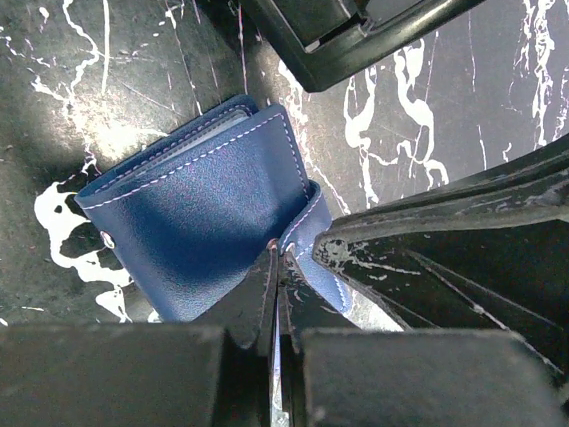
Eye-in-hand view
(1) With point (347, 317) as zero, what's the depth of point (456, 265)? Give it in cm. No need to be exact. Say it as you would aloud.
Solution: two centimetres
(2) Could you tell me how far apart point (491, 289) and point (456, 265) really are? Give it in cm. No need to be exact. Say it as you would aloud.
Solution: one centimetre
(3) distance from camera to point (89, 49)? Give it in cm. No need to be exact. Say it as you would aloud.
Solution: twelve centimetres
